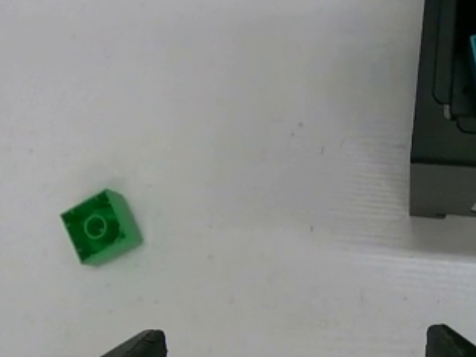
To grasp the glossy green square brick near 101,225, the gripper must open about 3.6 cm.
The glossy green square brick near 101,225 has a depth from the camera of 34.3 cm.
